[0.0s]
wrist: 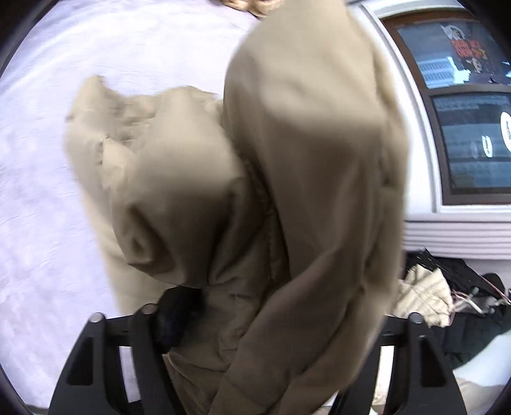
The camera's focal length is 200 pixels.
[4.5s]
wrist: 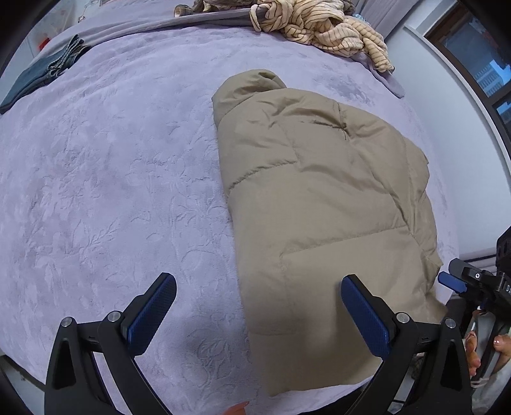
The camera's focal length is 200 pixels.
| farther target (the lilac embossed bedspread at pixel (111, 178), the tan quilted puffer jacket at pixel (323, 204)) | the lilac embossed bedspread |
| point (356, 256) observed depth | 12.9cm |
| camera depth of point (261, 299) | 12.4cm |
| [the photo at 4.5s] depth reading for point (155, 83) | 27.2cm |
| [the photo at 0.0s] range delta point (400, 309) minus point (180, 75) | 42.4cm |
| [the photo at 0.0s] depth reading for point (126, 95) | 19.4cm |
